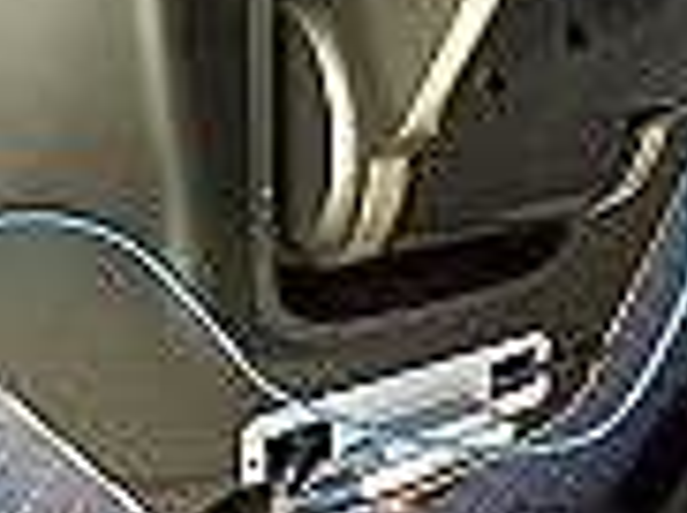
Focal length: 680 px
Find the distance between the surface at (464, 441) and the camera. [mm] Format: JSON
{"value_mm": 403}
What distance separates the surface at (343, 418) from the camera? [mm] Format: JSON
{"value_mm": 374}
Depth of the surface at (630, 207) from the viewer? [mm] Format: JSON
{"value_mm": 461}
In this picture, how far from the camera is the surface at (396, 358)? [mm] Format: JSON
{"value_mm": 397}
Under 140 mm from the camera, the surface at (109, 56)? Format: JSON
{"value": false}
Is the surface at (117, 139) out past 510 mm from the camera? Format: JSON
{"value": false}
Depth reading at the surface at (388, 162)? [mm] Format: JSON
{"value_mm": 257}
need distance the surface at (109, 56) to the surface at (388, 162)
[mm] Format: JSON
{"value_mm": 127}
